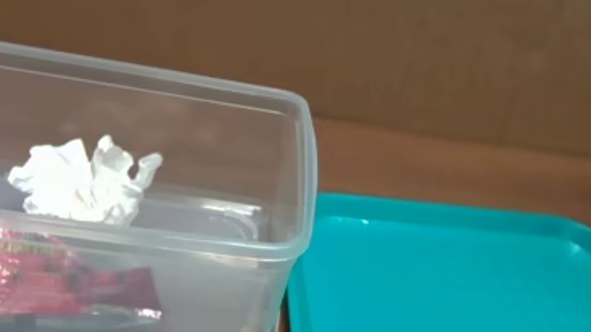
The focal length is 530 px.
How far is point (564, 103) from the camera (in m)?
0.630
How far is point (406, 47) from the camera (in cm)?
58.5
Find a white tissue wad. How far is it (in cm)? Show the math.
Location: (81, 189)
Opposite edges: (14, 168), (148, 185)
Span in the image = sqrt((148 - 14)**2 + (185 - 168)**2) = 135 px
True span ~ 9.0 cm
Depth = focal length * true span / span in the image = 530 * 9.0 / 135 = 35.3 cm
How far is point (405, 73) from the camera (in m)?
0.600
